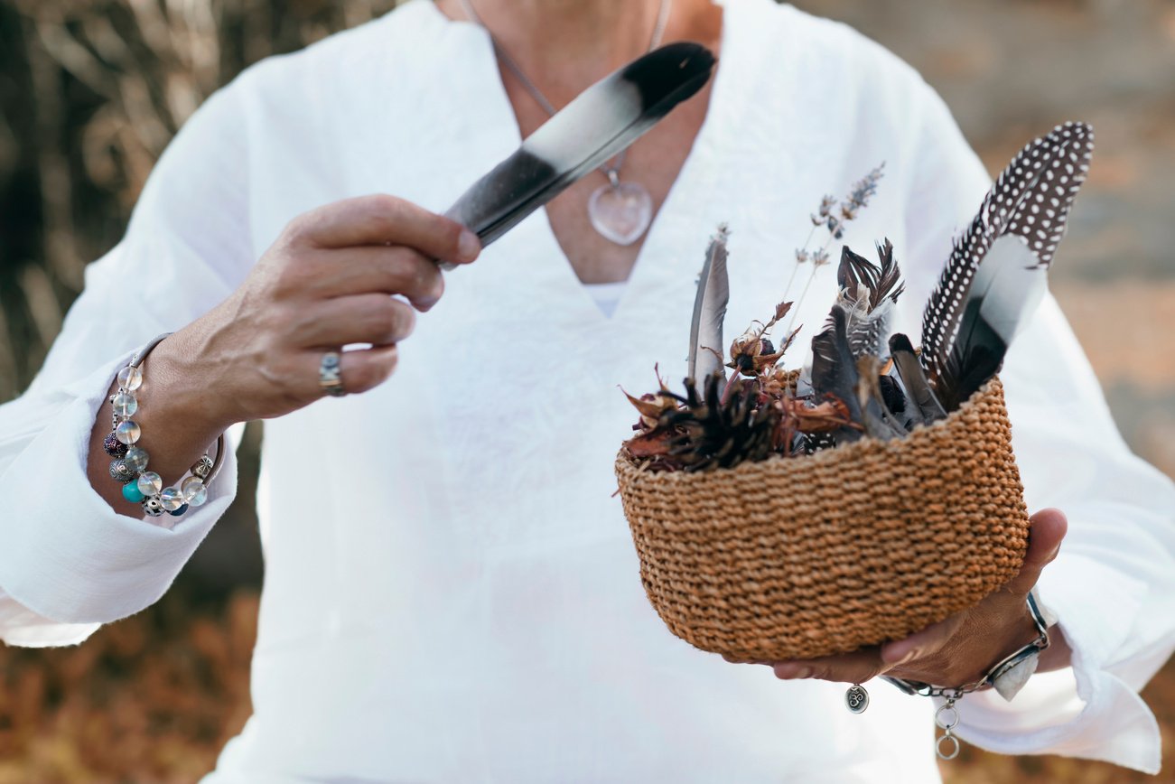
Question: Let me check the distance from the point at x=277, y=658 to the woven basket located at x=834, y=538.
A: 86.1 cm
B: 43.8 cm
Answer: B

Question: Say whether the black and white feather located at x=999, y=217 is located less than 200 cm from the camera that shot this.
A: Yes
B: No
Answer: A

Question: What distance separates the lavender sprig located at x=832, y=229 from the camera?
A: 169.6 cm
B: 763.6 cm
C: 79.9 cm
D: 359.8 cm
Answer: C

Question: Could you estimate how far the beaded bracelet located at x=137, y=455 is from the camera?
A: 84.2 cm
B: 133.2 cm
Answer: A

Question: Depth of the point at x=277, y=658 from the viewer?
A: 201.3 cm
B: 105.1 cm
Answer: B

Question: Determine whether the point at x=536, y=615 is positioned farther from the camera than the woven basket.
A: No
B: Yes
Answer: B

